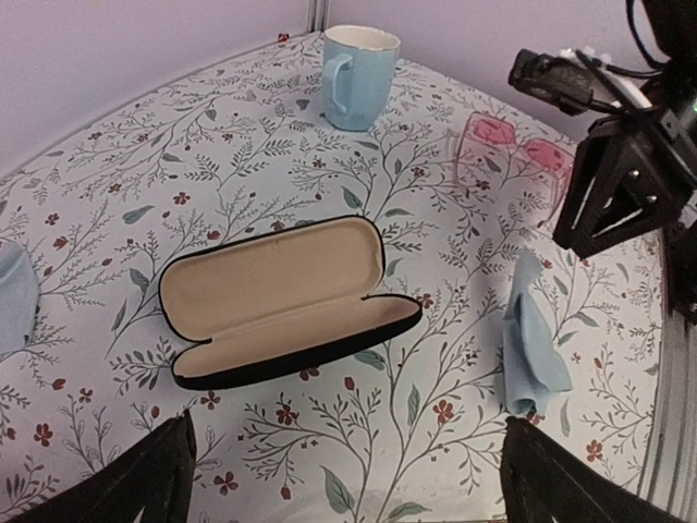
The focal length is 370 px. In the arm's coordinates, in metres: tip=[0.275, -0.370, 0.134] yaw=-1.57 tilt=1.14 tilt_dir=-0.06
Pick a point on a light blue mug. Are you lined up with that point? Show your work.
Light blue mug: pixel (362, 55)
Spot straight below the gripper: (318, 482)
Error right in the image: about 0.016 m
Error up in the image: about 0.344 m
Image right, in the arm's axes = (cos(yaw), sin(yaw)) = (cos(-1.57), sin(-1.57)) = (0.001, -1.000)
Image up, in the arm's axes = (-sin(yaw), cos(yaw)) = (1.000, 0.001)
Move = error right * image right + error up * image up = 0.016 * (0.001, -1.000) + 0.344 * (1.000, 0.001) = (0.344, -0.016) m
Target = tip + move = (0.275, -0.370) + (0.344, -0.016) = (0.619, -0.386) m
Length of the move = sqrt(0.344^2 + (-0.016)^2) = 0.344 m
Lined up (within 0.02 m)? 0.344 >= 0.02, so no
